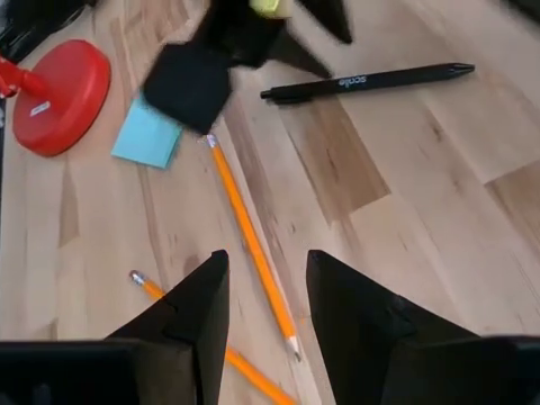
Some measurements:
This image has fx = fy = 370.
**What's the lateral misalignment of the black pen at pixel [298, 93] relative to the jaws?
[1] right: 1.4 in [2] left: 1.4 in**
1

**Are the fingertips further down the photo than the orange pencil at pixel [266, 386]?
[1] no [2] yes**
1

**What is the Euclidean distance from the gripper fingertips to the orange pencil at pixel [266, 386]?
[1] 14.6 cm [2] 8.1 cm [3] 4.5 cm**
1

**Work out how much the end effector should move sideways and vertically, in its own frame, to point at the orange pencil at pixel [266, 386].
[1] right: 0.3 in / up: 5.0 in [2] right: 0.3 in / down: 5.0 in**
2

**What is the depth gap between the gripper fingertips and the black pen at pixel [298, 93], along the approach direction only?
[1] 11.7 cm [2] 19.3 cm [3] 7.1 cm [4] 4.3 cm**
2

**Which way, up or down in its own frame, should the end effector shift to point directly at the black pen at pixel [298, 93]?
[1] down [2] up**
2

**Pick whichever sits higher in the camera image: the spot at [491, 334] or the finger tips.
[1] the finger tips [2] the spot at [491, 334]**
1

